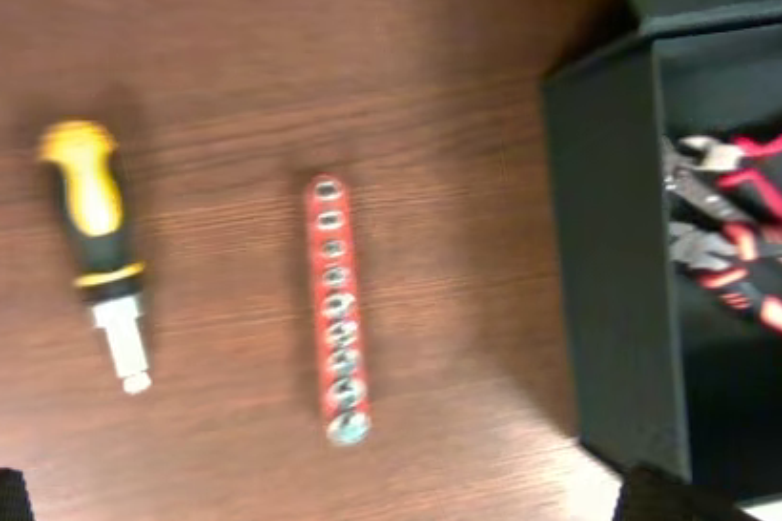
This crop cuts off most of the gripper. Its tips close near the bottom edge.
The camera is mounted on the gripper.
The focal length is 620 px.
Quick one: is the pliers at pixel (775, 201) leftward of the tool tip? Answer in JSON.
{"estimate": false}

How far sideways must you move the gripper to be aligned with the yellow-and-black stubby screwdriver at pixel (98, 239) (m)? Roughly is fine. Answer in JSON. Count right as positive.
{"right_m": -0.09}

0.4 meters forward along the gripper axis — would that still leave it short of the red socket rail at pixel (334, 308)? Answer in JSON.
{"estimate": false}

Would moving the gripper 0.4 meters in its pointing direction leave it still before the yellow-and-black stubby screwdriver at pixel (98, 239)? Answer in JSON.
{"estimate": false}

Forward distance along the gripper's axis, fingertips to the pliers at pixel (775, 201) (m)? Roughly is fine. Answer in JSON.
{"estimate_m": 0.21}

